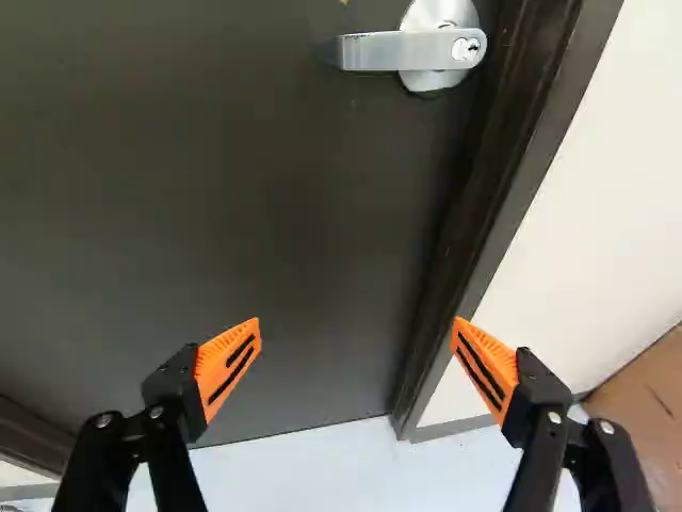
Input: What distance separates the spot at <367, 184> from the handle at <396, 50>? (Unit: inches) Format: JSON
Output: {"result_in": 6.0}
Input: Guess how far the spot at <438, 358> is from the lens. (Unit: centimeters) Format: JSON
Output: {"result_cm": 51.3}
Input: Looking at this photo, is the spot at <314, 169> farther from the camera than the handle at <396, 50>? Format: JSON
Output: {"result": true}
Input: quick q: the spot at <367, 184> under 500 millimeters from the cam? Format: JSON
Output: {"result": true}
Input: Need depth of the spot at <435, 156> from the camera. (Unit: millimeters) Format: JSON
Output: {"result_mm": 328}
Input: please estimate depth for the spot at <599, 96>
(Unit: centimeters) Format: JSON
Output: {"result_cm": 25.9}
